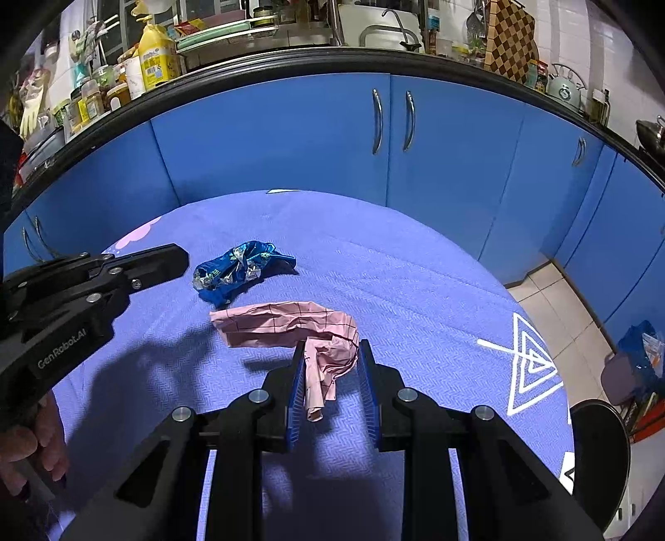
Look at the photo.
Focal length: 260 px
- Please tell me whether the spot at pixel x=114, y=291 or the spot at pixel x=153, y=300 is farther from the camera. Answer in a sentence.
- Depth comparison of the spot at pixel x=114, y=291 and the spot at pixel x=153, y=300: the farther is the spot at pixel x=153, y=300.
- what is distance of the spot at pixel x=461, y=173 to the camera
Answer in a sentence.
- In camera coordinates, the spot at pixel x=461, y=173 has a depth of 46.7 cm.
- The spot at pixel x=467, y=132 or the spot at pixel x=161, y=119: which one is farther away from the camera? Answer in a sentence.
- Of the pair the spot at pixel x=467, y=132 and the spot at pixel x=161, y=119, the one farther out is the spot at pixel x=467, y=132.
- Checking: how far is the spot at pixel x=153, y=300 from the spot at pixel x=349, y=261? Answer in a sentence.
- As the crow flies, the spot at pixel x=153, y=300 to the spot at pixel x=349, y=261 is 18.9 cm.
